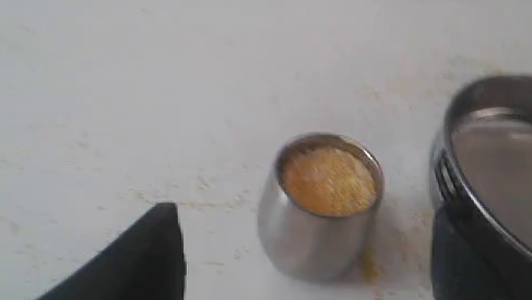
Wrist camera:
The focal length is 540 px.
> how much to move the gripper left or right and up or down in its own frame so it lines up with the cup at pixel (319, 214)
0.8 centimetres to the right; 8.9 centimetres down
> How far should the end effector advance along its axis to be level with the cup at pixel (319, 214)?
14.9 centimetres
